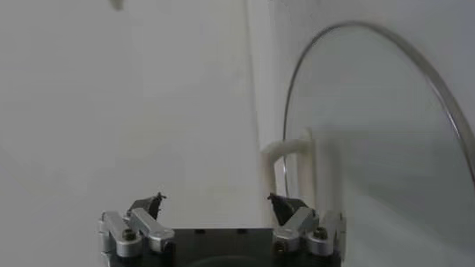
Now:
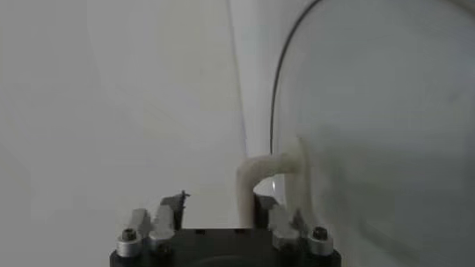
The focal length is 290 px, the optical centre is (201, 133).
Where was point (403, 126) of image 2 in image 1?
[375, 119]
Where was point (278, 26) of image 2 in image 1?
[292, 49]
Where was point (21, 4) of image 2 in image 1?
[74, 20]
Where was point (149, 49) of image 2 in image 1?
[179, 62]
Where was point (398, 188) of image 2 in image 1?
[373, 160]
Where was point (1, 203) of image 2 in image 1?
[46, 188]
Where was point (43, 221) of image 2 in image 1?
[81, 206]
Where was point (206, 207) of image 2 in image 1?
[222, 200]
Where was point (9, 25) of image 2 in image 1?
[62, 37]
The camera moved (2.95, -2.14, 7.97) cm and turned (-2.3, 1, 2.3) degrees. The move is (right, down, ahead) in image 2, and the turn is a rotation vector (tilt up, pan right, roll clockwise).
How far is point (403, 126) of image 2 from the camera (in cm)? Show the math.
In image 1: (375, 119)
Lens distortion: small
Corrected for the turn = (375, 119) rotated by (2.3, -1, -2.3) degrees = (368, 101)
Disparity in x = 368 − 403 = -35 px
Pixels from centre = 368 − 201 = 167 px
Depth = (focal length × move right − pixels from centre × move ahead) / disparity = (290 × 2.95 − 167 × 7.97) / (-35) = (855.5 − 1330.99) / (-35) = -475.49 / (-35) = 13.6 cm
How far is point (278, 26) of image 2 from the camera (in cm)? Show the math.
In image 1: (292, 49)
Lens distortion: small
Corrected for the turn = (292, 49) rotated by (2.3, -1, -2.3) degrees = (284, 33)
Disparity in y = 33 − 26 = 7 px, too small to triangulate
Estimated depth ≈ 28.1 cm
